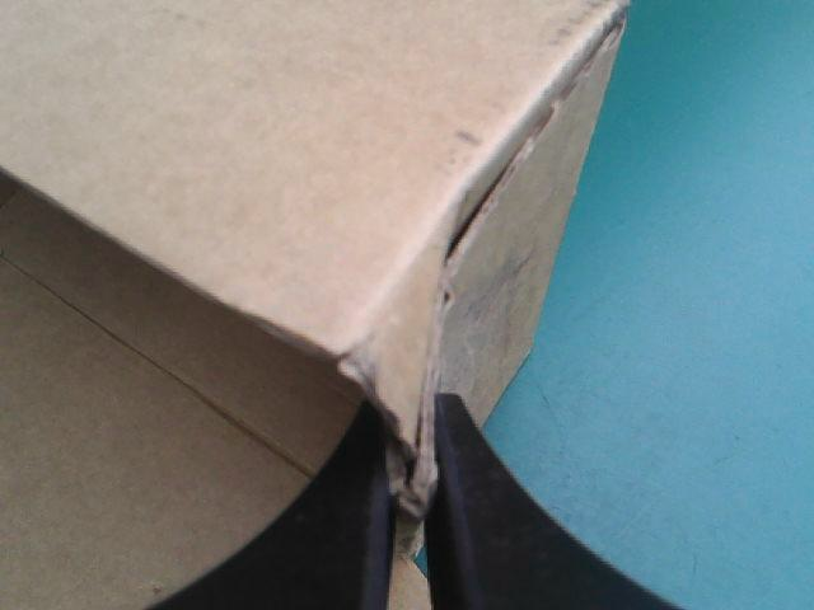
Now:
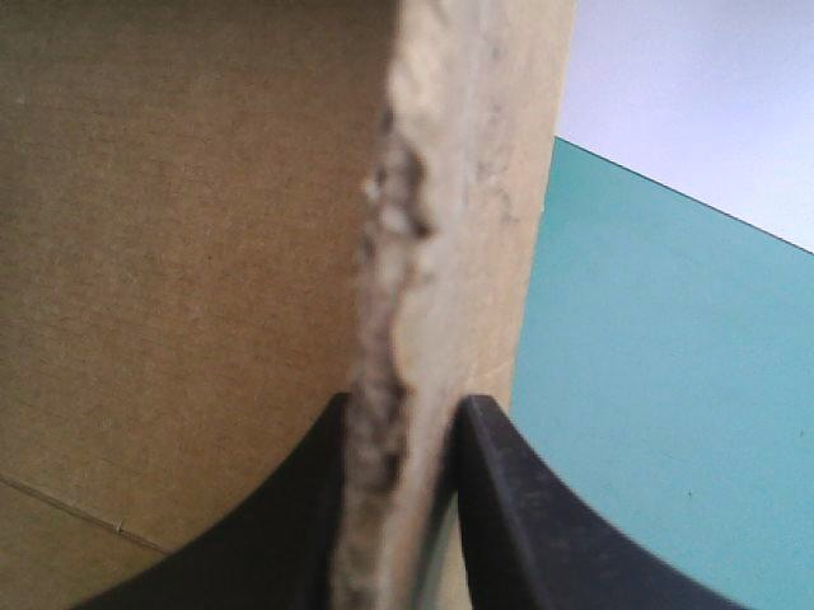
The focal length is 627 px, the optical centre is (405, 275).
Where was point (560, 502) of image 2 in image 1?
on the gripper
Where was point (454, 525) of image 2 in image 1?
moved
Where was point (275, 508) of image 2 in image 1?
on the gripper
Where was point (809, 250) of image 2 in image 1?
out of view
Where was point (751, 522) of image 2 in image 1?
out of view
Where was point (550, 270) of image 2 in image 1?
[780, 66]
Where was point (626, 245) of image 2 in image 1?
out of view
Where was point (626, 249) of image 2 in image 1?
out of view
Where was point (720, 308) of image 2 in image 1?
out of view
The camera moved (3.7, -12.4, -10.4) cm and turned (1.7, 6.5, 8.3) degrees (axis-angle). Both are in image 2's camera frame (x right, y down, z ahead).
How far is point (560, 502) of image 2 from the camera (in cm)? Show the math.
In image 1: it moves with the camera, so can't triangulate
Estimated depth ~ 8.3 cm
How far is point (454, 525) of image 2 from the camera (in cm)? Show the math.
In image 1: it moved, so can't triangulate
Estimated depth ~ 12.7 cm
